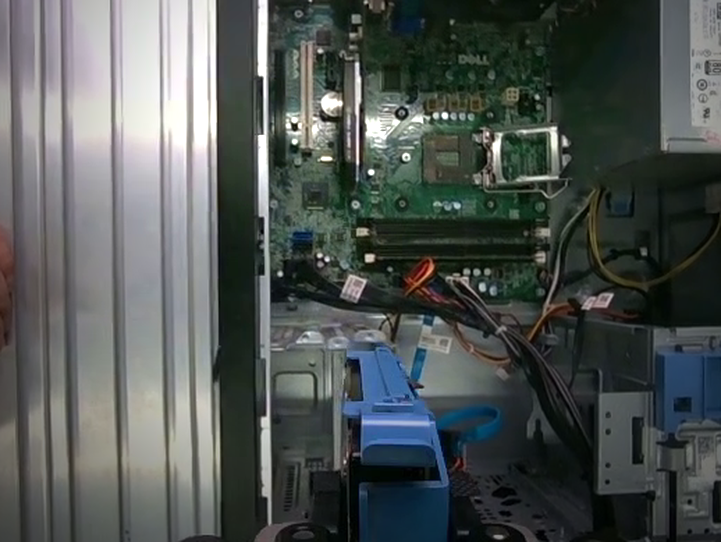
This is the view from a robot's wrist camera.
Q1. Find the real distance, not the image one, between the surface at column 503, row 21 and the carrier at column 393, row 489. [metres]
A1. 0.407 m

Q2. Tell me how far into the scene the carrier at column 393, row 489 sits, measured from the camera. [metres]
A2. 0.126 m

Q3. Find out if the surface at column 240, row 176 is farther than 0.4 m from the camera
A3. no

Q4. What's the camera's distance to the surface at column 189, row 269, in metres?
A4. 0.462 m

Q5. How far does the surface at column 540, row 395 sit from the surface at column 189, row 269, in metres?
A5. 0.292 m

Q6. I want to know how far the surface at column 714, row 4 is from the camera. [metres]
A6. 0.339 m

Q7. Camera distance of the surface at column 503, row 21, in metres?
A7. 0.434 m

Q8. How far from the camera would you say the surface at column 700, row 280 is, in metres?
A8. 0.431 m

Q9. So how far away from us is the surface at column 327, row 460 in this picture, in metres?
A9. 0.460 m

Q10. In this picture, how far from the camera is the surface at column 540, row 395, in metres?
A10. 0.372 m

